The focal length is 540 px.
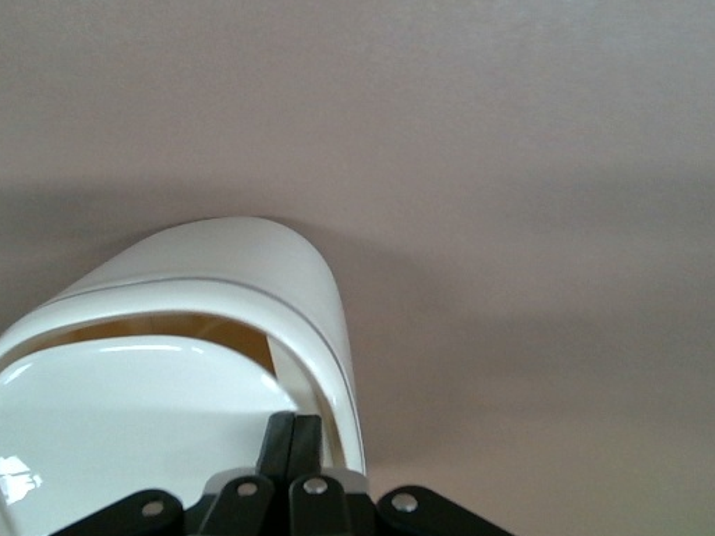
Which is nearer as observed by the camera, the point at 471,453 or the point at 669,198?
the point at 669,198

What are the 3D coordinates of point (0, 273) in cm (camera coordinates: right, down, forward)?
(-19.6, 0.3, 28.4)

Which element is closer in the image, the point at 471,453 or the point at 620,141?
the point at 620,141

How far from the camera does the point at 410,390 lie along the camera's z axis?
0.321 meters

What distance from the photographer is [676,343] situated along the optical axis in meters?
0.319

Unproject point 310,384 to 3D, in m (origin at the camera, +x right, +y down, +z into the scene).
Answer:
(-0.014, 0.035, 0.162)

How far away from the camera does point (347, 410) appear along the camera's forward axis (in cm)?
16.9

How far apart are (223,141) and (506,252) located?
0.531 feet

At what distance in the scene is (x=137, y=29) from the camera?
9.83 inches

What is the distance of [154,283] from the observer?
159mm

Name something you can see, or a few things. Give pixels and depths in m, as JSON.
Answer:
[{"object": "cream-white trash can", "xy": [181, 372], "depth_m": 0.156}]

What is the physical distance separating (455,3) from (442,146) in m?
0.069

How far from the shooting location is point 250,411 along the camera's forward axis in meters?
0.161

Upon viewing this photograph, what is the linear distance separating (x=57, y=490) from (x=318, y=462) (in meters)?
0.102

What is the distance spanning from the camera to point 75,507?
6.81 inches

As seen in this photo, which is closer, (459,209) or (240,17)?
(240,17)

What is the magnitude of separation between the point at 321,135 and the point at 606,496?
0.947 ft

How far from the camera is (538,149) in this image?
0.915 feet
